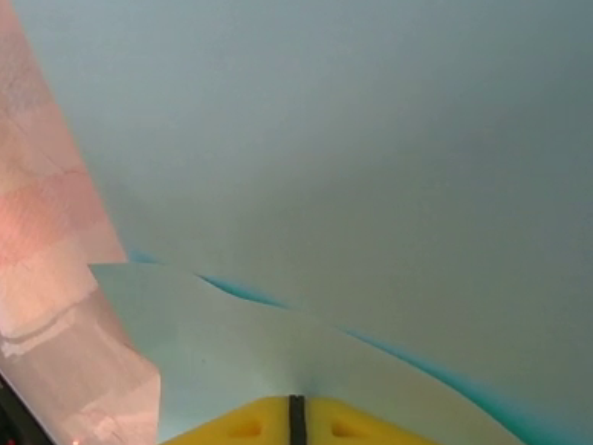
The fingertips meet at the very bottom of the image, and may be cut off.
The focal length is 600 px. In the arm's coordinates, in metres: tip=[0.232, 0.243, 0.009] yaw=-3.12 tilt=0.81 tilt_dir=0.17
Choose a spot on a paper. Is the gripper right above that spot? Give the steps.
Paper: pixel (416, 90)
Spot straight below the gripper: (310, 423)
Error right in the image ≈ 0.015 m
Error up in the image ≈ 0.060 m
Image right, in the arm's axes = (cos(yaw), sin(yaw)) = (cos(-3.12), sin(-3.12)) = (-1.000, -0.022)
Image up, in the arm's axes = (-sin(yaw), cos(yaw)) = (0.022, -1.000)
Move = error right · image right + error up · image up = 0.015 · (-1.000, -0.022) + 0.060 · (0.022, -1.000) = (-0.014, -0.060) m
Goal = tip + move = (0.232, 0.243) + (-0.014, -0.060) = (0.218, 0.183) m
Distance to move = √((-0.014)² + (-0.060)²) = 0.062 m
Lined up (within 0.02 m)? 0.062 ≥ 0.02, so no
